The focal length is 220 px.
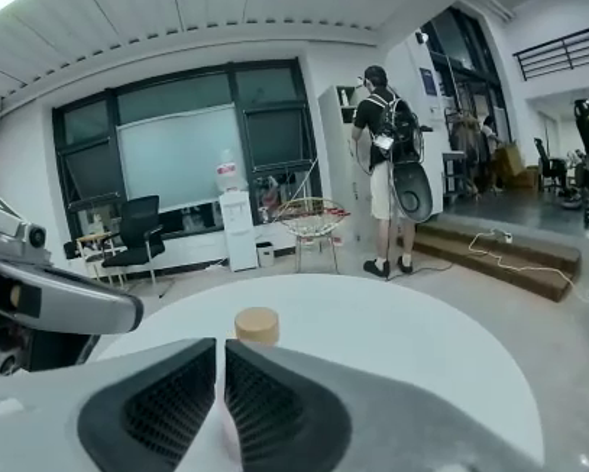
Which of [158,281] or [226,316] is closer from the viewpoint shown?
[226,316]

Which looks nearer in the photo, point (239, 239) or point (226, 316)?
point (226, 316)

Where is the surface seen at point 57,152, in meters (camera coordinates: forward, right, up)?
(1.772, -3.200, 1.218)

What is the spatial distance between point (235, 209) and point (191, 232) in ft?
2.96

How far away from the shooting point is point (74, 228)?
207.7 centimetres

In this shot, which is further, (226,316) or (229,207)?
(229,207)

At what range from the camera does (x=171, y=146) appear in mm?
2456

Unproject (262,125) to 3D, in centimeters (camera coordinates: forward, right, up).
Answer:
(278.2, -36.9, 150.1)

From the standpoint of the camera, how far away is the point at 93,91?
1836 millimetres

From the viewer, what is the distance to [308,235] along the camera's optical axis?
5.895ft

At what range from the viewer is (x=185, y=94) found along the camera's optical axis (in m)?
2.41

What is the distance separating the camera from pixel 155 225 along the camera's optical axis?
1.96 m

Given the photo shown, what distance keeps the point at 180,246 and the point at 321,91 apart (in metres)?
2.69

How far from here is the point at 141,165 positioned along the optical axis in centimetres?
235.6

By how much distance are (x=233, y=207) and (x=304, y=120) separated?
1.68m

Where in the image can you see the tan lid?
(256, 325)

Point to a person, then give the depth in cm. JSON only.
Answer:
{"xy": [392, 177], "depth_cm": 175.1}

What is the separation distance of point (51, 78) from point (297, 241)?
393.5 cm

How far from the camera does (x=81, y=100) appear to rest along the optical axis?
1.83 m
